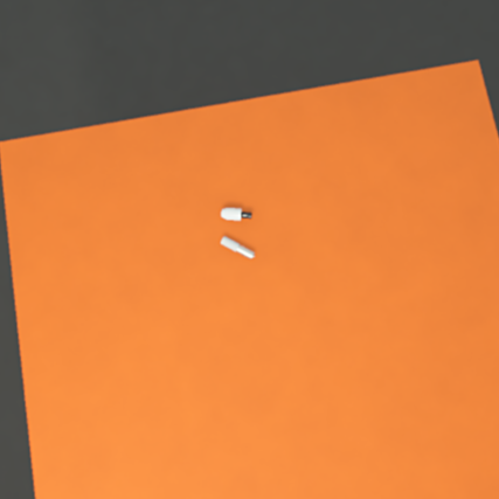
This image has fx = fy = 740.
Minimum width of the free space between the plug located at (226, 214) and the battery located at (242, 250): 2.2 cm
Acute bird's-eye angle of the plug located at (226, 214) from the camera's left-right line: 5°
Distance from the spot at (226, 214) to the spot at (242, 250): 5.0 cm
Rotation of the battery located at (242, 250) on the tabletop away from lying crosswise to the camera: 29°
